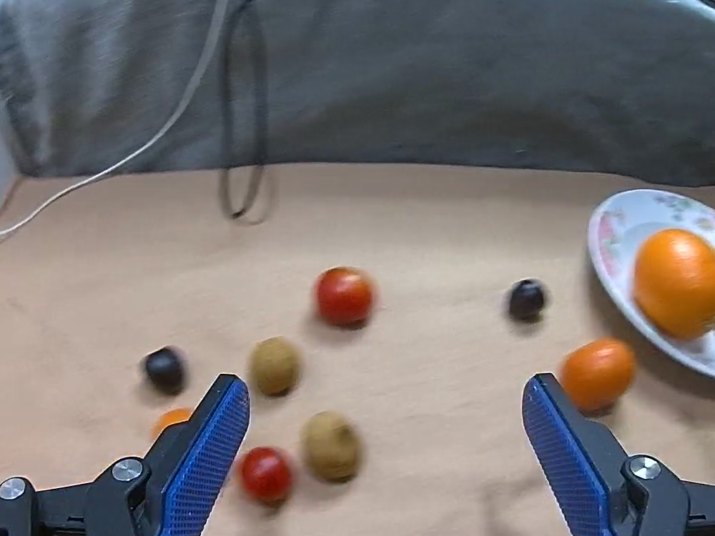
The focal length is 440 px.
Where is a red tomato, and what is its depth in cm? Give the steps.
Pixel: (344, 293)
Edge pixels: (340, 266), (348, 325)
Apparent span = √((348 - 340)² + (325 - 266)²) = 60 px
Physical span ≈ 3.1 cm
Distance from the camera = focal length × physical span / apparent span = 440 × 3.1 / 60 = 22.7 cm
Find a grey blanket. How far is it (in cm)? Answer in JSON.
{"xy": [428, 44], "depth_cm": 28.7}
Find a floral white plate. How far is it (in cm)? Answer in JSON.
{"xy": [627, 219], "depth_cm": 29.8}
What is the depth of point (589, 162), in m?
0.370
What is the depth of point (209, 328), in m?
0.229
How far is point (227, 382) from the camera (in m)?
0.110
